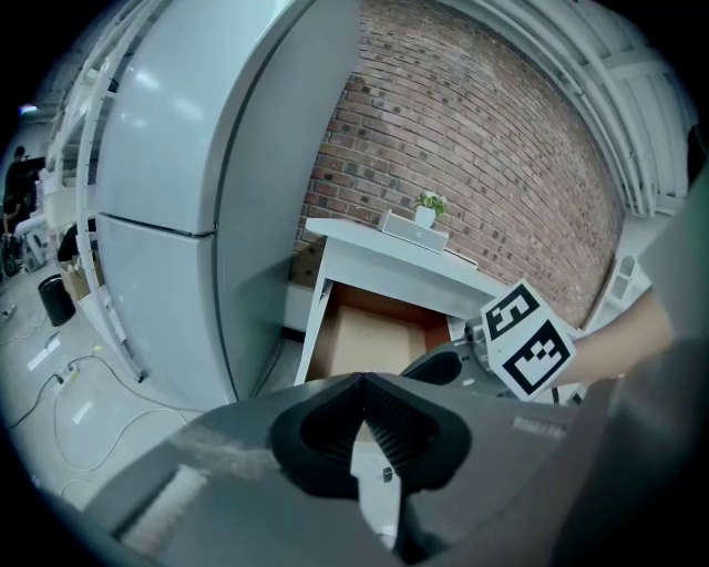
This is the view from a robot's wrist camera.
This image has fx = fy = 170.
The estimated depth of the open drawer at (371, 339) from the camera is 38.7 cm.
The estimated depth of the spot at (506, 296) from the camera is 13.4 cm.
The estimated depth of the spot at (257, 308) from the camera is 49.6 cm.
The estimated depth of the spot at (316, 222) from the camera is 19.9 cm.
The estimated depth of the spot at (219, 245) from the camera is 24.2 cm.
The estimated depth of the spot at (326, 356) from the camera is 32.9 cm.
